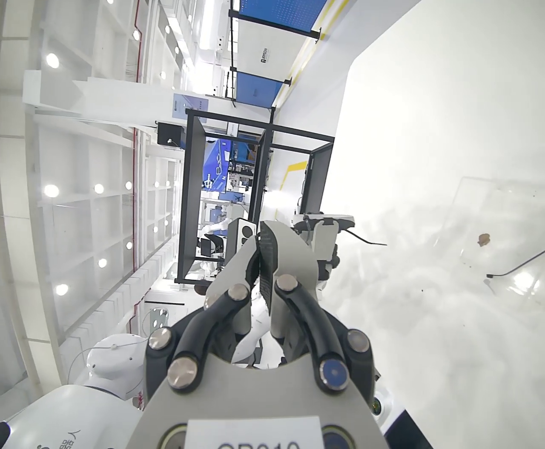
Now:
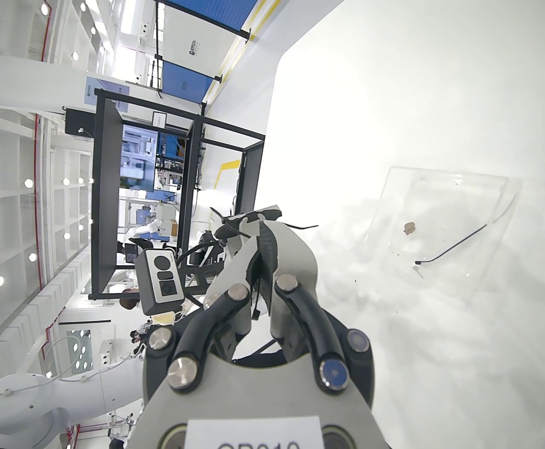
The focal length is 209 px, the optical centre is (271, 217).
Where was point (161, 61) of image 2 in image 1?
[235, 72]
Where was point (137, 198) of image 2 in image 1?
[211, 199]
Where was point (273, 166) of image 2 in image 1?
[340, 170]
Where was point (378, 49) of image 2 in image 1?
[453, 54]
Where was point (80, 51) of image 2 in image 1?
[167, 70]
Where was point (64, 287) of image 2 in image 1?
[151, 271]
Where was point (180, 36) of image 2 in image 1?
[253, 45]
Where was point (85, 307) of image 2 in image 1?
[166, 290]
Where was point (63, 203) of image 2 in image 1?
[155, 201]
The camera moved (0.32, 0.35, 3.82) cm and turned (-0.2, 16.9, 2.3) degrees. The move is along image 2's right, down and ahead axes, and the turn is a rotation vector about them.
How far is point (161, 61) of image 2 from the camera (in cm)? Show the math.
Match in image 1: (235, 72)
Lens distortion: too large to triangulate
Depth: about 250.4 cm
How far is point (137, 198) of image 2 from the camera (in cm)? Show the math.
Match in image 1: (211, 199)
Lens distortion: small
Without the rotation = (211, 199) rotated by (0.2, -16.9, -2.3) degrees = (135, 200)
Shift in x = 135 - 137 = -2 px, too small to triangulate
Depth: about 315.5 cm
